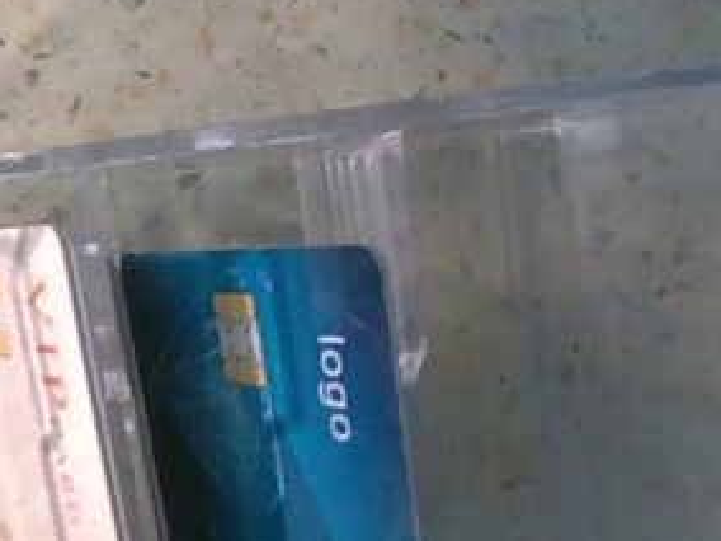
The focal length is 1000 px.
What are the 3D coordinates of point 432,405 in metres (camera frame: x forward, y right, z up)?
(0.154, 0.011, -0.021)

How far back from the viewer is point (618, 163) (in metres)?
0.147

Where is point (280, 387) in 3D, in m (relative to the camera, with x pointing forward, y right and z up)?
(0.107, -0.008, -0.013)

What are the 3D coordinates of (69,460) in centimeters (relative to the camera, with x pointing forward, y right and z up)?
(12.0, -3.4, -2.3)

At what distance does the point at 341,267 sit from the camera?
101mm

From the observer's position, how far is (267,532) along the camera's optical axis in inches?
4.39

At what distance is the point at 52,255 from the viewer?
111 millimetres

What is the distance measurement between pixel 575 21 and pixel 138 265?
72mm

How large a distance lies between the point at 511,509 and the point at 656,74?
0.229 feet

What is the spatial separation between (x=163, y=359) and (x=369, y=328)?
3.0 cm

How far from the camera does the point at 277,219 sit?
153 millimetres

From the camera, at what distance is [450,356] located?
153 millimetres

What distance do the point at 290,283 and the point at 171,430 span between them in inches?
1.06

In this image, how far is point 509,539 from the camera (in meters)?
0.155

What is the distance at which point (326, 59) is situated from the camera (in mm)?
151

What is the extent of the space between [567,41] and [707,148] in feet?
0.085

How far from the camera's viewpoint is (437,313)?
152 mm

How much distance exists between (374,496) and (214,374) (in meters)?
0.024
